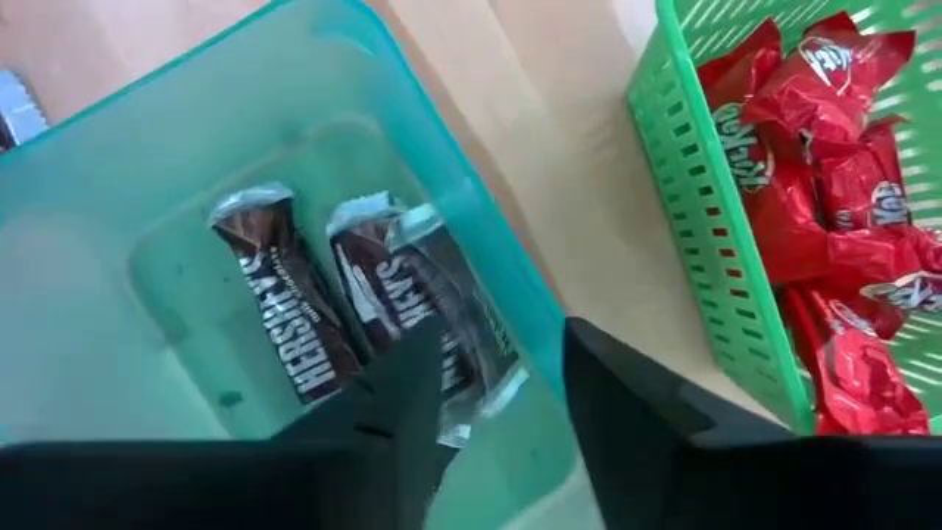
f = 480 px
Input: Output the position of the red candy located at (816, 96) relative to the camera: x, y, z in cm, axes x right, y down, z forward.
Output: 10.7, -5.1, 14.5
